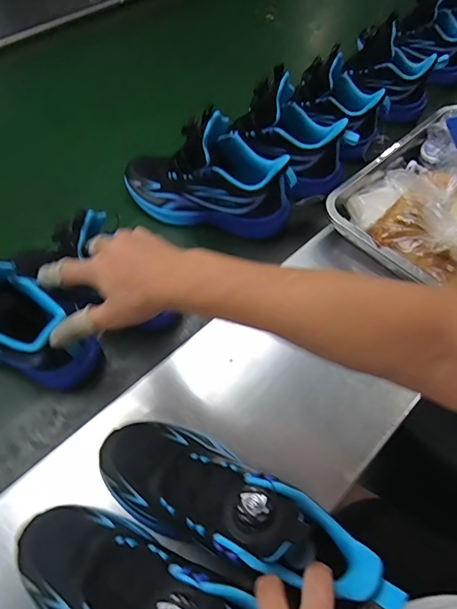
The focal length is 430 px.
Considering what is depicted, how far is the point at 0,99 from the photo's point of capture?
2.303 feet

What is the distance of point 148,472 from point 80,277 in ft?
0.60

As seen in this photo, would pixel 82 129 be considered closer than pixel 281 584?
No

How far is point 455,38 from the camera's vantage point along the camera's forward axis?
0.79 m

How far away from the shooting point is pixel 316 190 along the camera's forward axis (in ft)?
2.15

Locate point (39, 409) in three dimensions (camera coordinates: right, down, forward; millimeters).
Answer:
(-216, 120, 490)

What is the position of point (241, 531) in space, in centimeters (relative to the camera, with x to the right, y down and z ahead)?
(1.0, 16.6, 31.2)

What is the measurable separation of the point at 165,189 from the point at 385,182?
1.037 ft

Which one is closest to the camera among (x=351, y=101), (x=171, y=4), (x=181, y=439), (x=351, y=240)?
(x=181, y=439)

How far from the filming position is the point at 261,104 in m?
0.59

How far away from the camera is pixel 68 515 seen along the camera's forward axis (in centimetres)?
36.8

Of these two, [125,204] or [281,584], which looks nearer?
[281,584]

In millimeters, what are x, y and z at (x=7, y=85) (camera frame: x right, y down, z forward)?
(-364, -360, 707)

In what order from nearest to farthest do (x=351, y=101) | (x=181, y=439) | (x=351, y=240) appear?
(x=181, y=439), (x=351, y=240), (x=351, y=101)

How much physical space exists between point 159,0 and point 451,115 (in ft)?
1.94

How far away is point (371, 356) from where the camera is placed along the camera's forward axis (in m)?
0.29

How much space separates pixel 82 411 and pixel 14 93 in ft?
1.78

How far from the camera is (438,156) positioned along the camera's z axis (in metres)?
0.65

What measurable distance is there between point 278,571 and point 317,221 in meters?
0.49

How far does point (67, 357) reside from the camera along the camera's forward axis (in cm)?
46.8

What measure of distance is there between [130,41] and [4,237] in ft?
1.51

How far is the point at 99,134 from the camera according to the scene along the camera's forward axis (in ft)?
2.35

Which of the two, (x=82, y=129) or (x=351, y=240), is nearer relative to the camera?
(x=351, y=240)
